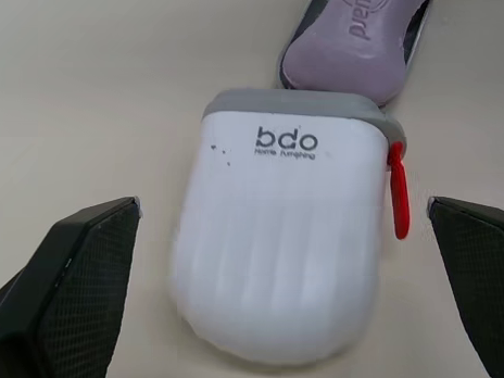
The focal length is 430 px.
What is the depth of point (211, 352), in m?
0.123
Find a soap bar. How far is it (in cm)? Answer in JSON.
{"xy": [353, 41], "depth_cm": 16.2}
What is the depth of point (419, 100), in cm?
16.2
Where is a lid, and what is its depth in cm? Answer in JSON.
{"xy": [254, 101], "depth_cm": 13.8}
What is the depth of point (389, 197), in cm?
14.7
